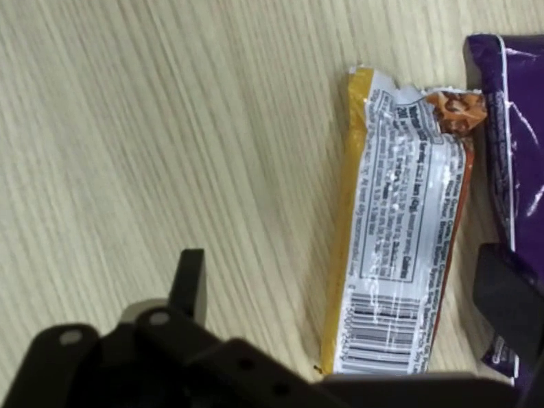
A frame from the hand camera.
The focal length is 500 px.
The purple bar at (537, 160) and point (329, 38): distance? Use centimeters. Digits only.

8.6

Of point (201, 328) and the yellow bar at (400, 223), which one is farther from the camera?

yellow bar at (400, 223)

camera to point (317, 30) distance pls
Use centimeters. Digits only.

18.7

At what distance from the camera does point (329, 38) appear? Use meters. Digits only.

0.188

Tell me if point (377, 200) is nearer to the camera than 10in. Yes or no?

yes

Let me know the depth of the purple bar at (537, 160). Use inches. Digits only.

7.3

